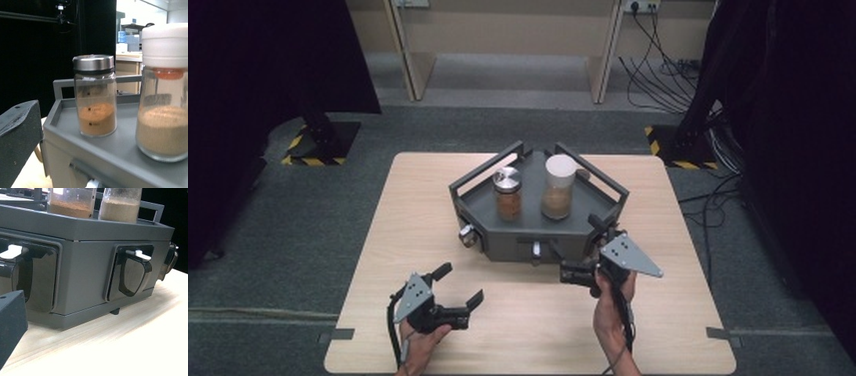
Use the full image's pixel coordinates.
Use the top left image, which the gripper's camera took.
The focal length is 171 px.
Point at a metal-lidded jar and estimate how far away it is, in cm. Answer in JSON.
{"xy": [94, 95], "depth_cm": 20.7}
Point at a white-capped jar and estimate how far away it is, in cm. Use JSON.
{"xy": [167, 94], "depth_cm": 15.3}
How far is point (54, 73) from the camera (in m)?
1.573
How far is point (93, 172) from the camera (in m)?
0.159
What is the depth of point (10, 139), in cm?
6.7
